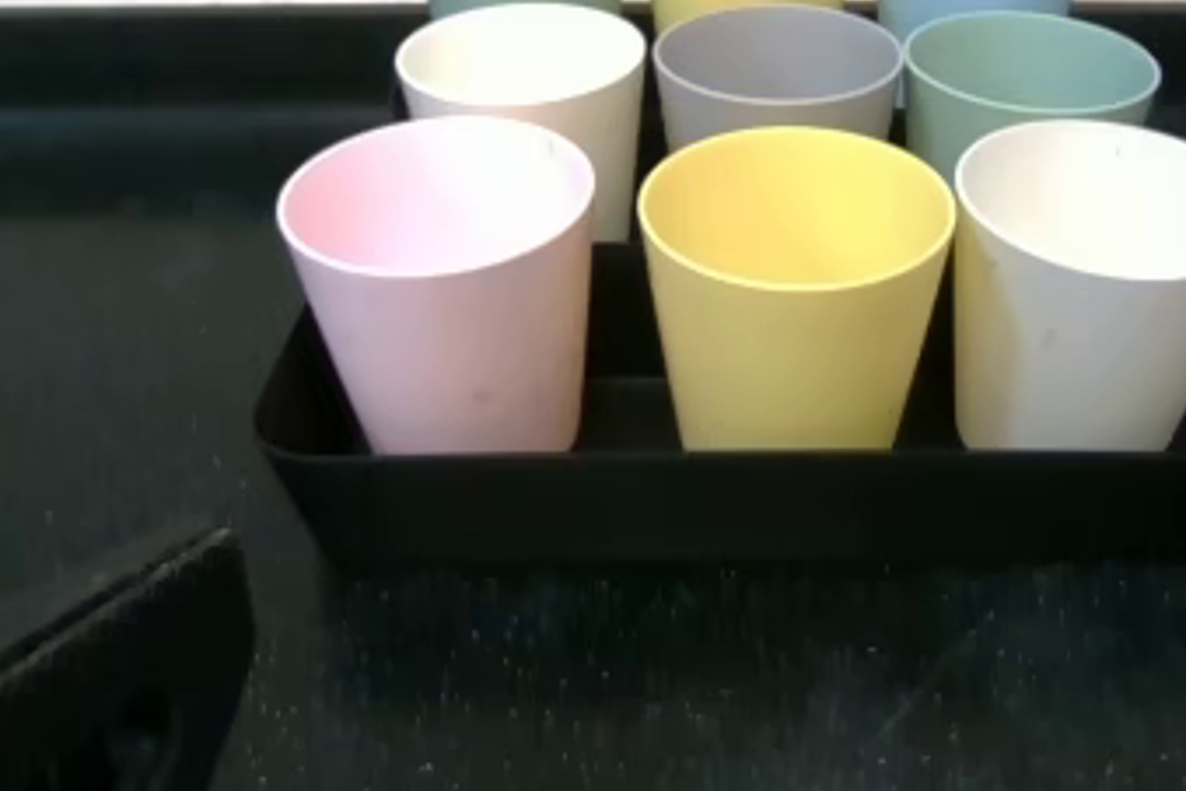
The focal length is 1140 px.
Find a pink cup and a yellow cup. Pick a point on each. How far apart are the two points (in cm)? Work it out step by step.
Pink cup: pixel (439, 208), depth ≈ 30.6 cm
Yellow cup: pixel (795, 218), depth ≈ 29.8 cm
Difference in the image plane ≈ 9.6 cm
Depth difference = 30.6 - 29.8 = 0.8 cm
Distance = √(difference in the image plane² + depth difference²) = √(9.6² + 0.8²) = 9.6 cm
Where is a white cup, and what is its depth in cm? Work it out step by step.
Location: (1114, 218)
Edge pixels: (1112, 124), (1112, 449)
Apparent span = 449 - 124 = 325 px
True span ≈ 8.5 cm
Distance = focal length × true span / apparent span = 1140 × 8.5 / 325 = 29.8 cm
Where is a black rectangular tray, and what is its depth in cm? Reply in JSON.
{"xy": [624, 502], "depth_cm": 27.2}
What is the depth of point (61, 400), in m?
0.345
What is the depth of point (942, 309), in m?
0.333
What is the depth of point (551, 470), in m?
0.263
